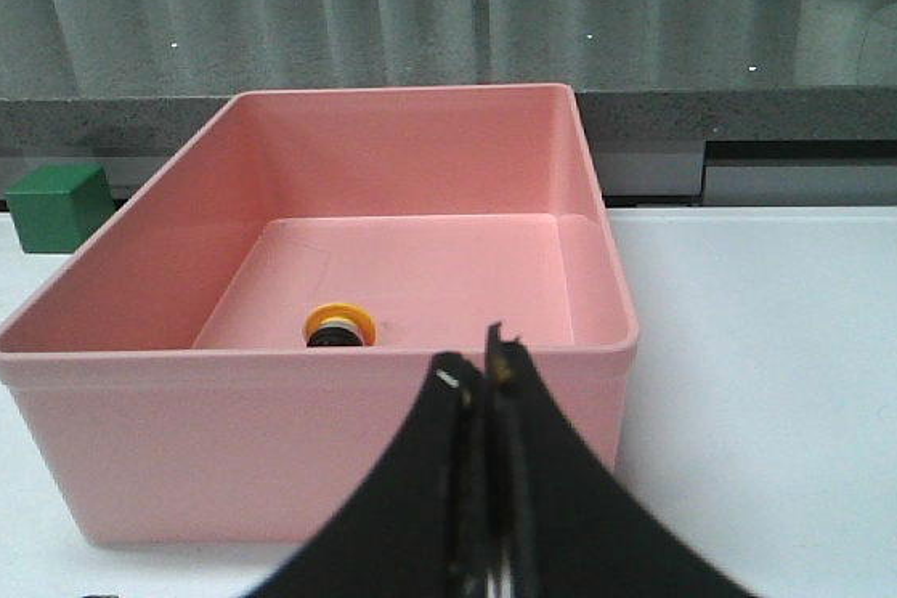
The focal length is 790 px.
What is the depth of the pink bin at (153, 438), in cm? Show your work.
Real size ≈ 24.5 cm
Edge pixels: (2, 383), (612, 236)
Apparent size = sqrt((612 - 2)^2 + (383 - 236)^2) = 627 px
Depth = focal length * real size / apparent size = 790 * 24.5 / 627 = 30.9 cm
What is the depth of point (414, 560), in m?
0.07
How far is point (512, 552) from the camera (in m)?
0.07
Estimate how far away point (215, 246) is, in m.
0.50
